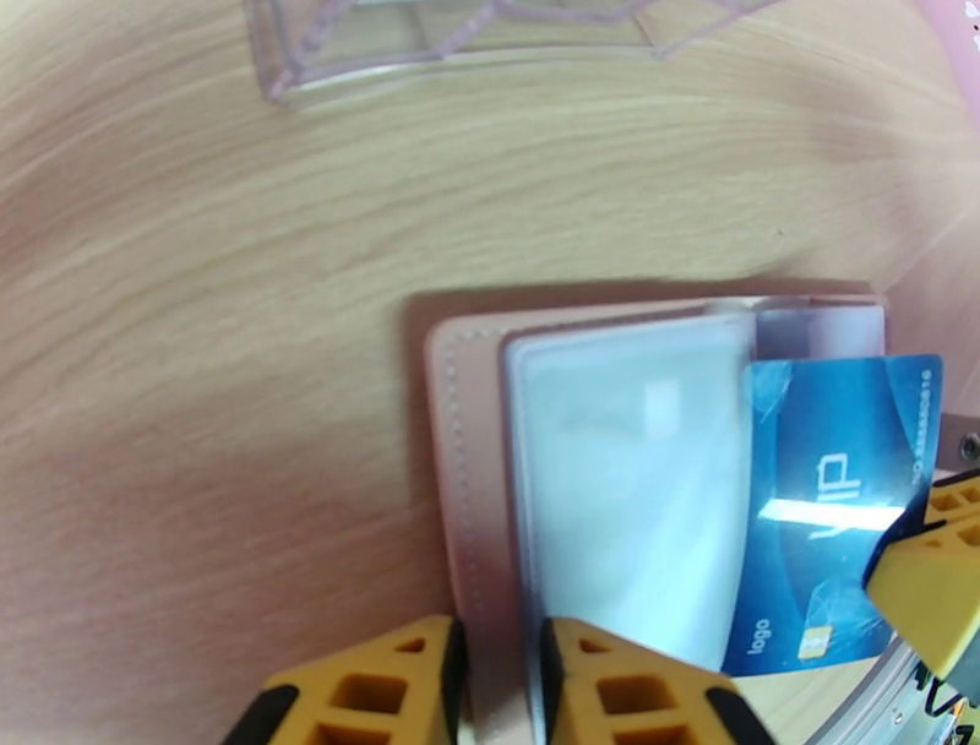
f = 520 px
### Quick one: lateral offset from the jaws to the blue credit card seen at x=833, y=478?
7.4 cm to the right

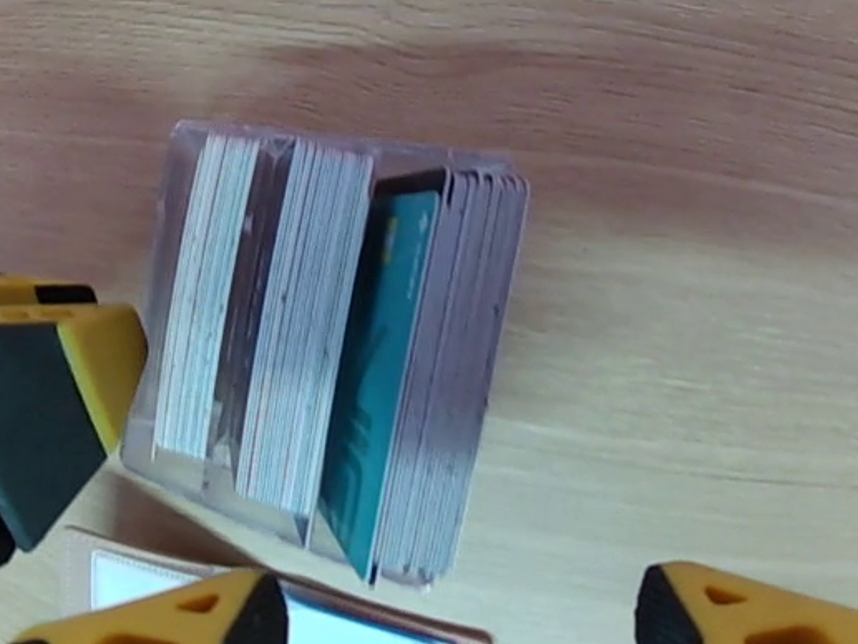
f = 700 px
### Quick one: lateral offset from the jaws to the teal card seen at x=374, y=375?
1.9 cm to the left

